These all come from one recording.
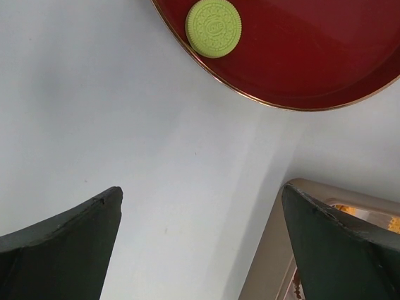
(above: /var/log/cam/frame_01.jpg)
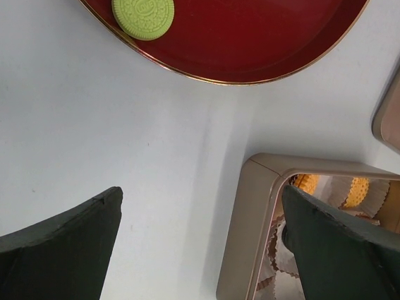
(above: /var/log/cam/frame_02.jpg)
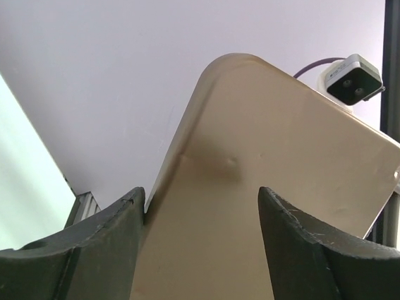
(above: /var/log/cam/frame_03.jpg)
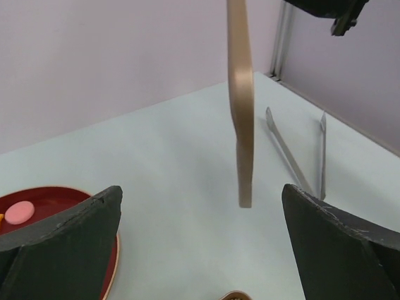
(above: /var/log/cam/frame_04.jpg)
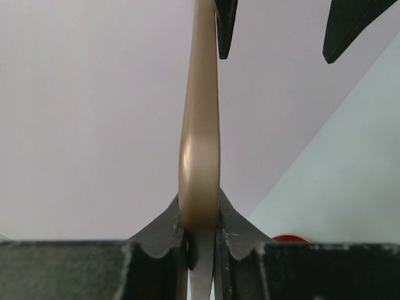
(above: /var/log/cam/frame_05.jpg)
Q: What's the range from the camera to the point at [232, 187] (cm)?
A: Roughly 70.6 centimetres
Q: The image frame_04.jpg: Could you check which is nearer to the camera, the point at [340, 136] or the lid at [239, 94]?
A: The lid at [239, 94]
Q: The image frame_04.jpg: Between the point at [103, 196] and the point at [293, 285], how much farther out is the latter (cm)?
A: Roughly 25.2 centimetres
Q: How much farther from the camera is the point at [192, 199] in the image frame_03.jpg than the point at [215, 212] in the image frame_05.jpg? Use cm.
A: 6.1 centimetres
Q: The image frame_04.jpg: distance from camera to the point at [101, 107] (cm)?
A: Roughly 65.7 centimetres
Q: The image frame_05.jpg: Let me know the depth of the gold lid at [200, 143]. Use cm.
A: Roughly 8.7 centimetres
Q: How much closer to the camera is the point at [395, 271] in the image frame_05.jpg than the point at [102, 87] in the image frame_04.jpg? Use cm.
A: 60.0 centimetres
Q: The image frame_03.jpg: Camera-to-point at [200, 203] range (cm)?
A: Roughly 15.1 centimetres
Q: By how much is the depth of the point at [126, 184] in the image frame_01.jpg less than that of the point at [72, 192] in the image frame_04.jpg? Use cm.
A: 24.7 centimetres
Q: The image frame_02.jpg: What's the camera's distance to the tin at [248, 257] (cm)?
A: Roughly 24.6 centimetres
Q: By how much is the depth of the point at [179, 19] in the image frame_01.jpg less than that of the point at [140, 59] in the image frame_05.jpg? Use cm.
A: 38.5 centimetres
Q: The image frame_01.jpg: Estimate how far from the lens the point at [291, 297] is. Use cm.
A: Roughly 28.3 centimetres
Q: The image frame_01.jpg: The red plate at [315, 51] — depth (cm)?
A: Roughly 24.8 centimetres
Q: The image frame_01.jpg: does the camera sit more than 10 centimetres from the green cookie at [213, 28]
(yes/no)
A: Yes
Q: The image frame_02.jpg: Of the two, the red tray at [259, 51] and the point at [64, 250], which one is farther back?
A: The red tray at [259, 51]
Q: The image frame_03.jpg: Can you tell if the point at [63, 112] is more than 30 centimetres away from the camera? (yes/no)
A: Yes
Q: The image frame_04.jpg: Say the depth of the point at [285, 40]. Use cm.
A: Roughly 82.0 centimetres
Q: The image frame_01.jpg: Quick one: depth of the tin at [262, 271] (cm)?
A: Roughly 26.6 centimetres
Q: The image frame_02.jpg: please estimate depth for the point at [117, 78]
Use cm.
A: Roughly 21.7 centimetres
